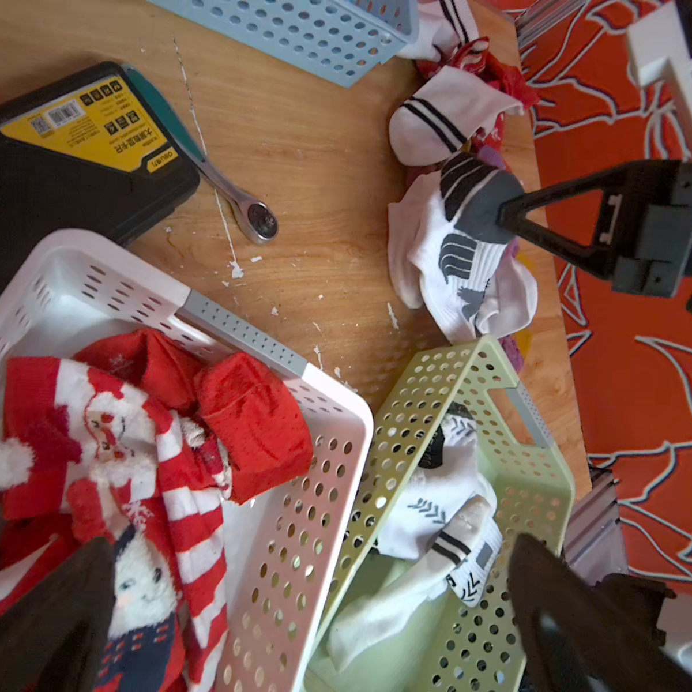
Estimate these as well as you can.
The sideways correction needed to align the end effector with the white sock near (435, 121) is 0.131 metres to the right.
The end effector points straight at the white basket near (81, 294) after shifting 0.134 metres to the left and 0.005 metres up.
To bring the jaws onto the white sock near (435, 121) vertically in the wrist view, the gripper should travel 0.091 metres up.
